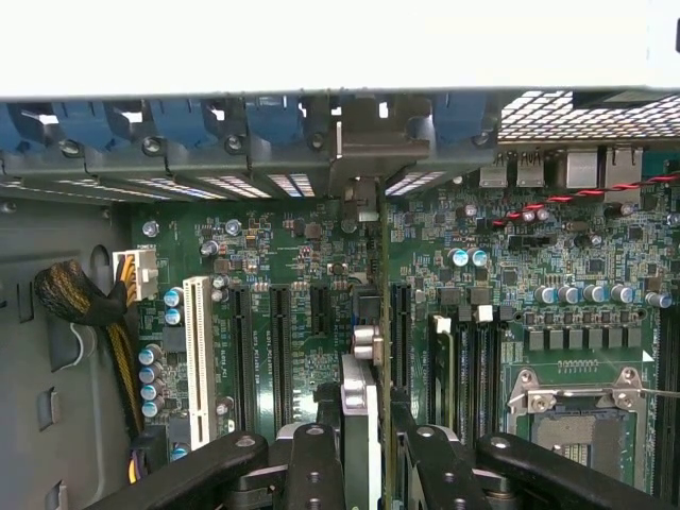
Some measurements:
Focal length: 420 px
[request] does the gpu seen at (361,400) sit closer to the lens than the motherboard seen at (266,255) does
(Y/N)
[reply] Y
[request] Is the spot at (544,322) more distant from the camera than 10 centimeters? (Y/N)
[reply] Y
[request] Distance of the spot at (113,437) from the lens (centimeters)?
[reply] The spot at (113,437) sits about 20.5 centimeters away.
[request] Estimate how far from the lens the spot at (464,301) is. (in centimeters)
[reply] 21.8 centimeters or so.
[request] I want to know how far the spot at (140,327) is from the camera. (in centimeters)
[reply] Somewhere near 21.7 centimeters.
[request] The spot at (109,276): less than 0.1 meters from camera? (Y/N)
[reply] N
